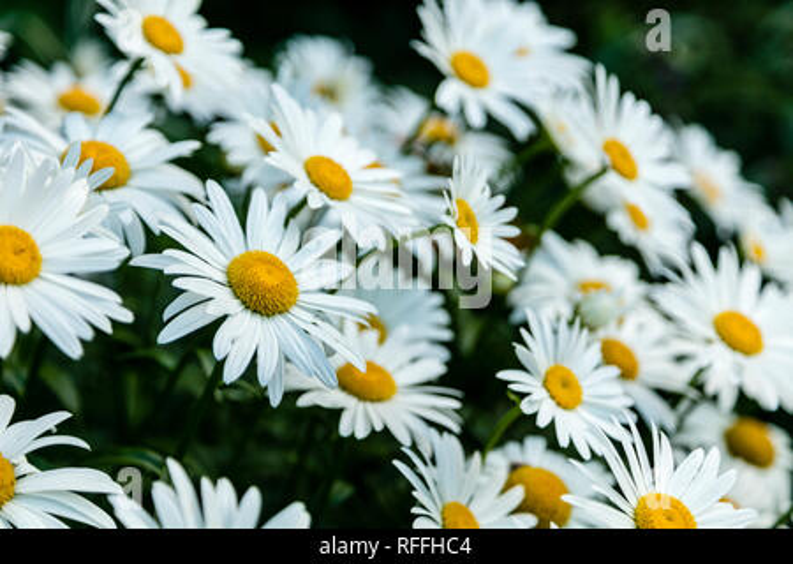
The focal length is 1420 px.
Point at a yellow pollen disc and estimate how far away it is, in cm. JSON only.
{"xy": [263, 282], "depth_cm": 37.8}
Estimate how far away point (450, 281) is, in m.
0.490
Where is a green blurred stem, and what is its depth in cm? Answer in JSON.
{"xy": [200, 409], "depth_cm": 39.4}
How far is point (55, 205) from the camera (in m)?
0.362
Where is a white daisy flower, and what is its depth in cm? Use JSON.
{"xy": [256, 289], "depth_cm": 37.7}
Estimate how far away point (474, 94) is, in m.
0.506
